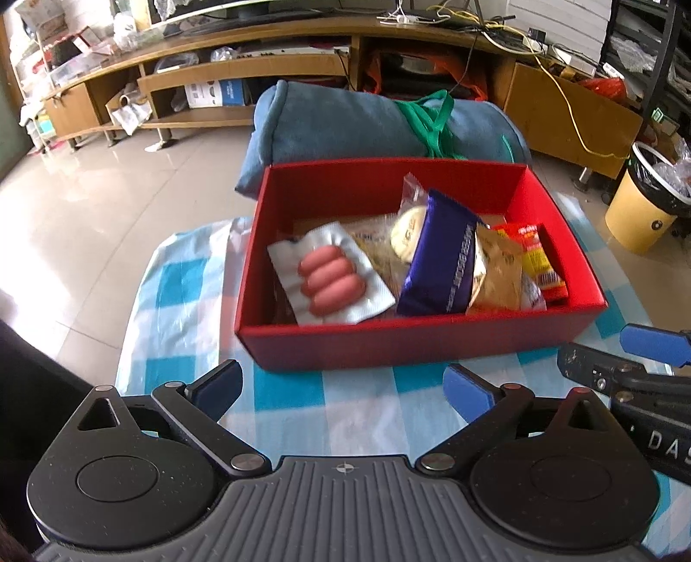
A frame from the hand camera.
depth to the rolled blue blanket at pixel (371, 121): 33.1 cm.
point-to-point distance the gold pack at pixel (496, 268)–the purple wafer biscuit pack at pixel (435, 260): 4.9 cm.
distance from camera to pixel (158, 413): 8.0 cm.
additional distance pixel (335, 17) beyond the red-yellow pack at pixel (541, 260): 42.8 cm.
camera depth of the blue-and-white checked cloth at pixel (302, 415): 22.8 cm.
